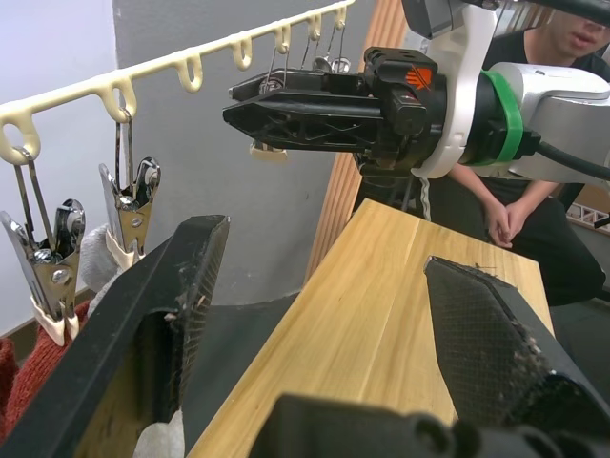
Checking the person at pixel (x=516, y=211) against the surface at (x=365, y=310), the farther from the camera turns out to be the person at pixel (x=516, y=211).
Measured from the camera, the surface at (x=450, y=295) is 9.3 cm away.
